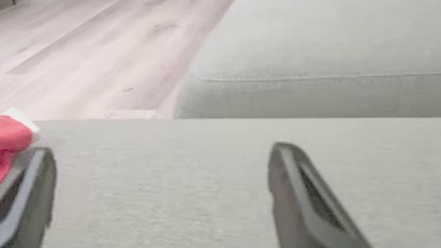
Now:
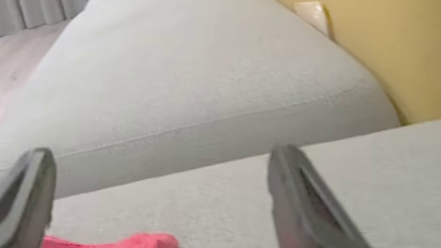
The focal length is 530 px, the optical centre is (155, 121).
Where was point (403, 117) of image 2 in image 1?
out of view
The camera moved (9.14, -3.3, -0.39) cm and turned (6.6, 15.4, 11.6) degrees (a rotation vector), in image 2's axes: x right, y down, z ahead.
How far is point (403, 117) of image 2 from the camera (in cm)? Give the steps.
Same point in image 1: out of view, so can't triangulate
Depth ≈ 66.8 cm
